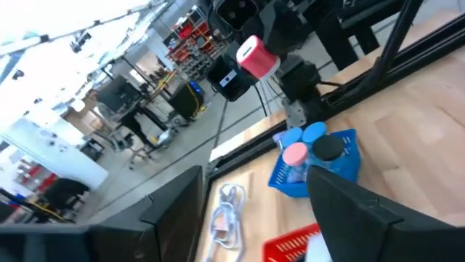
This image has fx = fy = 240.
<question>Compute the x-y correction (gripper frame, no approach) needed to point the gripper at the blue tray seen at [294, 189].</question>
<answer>9.6 cm right and 18.2 cm down</answer>
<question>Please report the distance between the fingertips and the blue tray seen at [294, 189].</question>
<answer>33.4 cm</answer>
